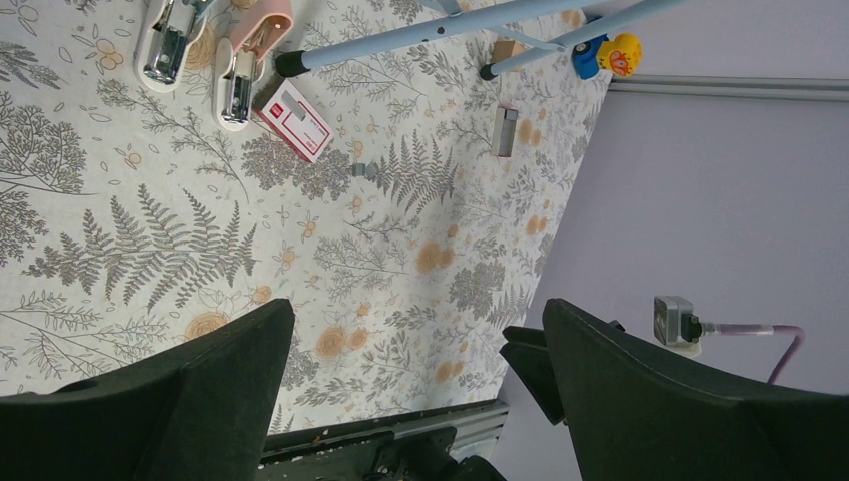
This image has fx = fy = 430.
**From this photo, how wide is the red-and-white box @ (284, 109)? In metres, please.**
0.039

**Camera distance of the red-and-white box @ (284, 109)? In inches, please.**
14.2

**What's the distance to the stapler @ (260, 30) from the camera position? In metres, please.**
0.300

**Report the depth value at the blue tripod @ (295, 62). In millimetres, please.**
348

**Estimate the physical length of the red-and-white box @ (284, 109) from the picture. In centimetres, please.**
6.5

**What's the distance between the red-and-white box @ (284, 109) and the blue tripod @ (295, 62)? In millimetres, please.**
39

